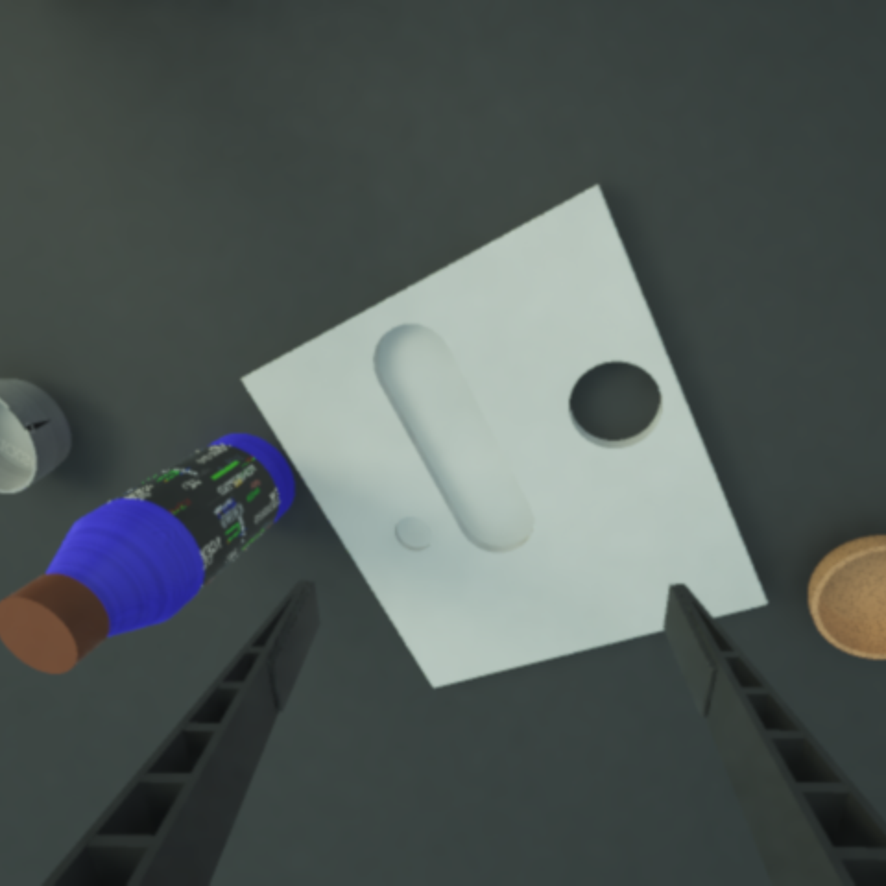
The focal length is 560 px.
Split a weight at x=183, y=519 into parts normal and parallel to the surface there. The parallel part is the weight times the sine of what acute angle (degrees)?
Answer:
About 90°
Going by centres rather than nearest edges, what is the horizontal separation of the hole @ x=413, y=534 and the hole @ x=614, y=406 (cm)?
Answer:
About 11.3 cm
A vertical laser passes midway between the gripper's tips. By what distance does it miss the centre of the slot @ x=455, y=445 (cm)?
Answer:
About 3.4 cm
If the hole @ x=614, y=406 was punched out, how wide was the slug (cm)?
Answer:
About 3.7 cm
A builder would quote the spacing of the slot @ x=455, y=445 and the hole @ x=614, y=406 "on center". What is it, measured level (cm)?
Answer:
About 7.0 cm
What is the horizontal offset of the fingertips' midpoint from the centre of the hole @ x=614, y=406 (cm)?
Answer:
About 4.4 cm
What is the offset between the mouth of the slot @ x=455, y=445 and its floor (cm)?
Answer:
About 0.6 cm
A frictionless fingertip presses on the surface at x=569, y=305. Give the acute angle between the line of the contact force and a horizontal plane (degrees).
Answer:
About 90°
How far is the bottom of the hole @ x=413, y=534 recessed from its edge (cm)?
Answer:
About 0.3 cm
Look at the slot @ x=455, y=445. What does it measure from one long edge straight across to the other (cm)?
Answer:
About 3.6 cm
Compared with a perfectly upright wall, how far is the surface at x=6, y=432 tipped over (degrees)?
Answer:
About 90°
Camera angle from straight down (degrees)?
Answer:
About 27°
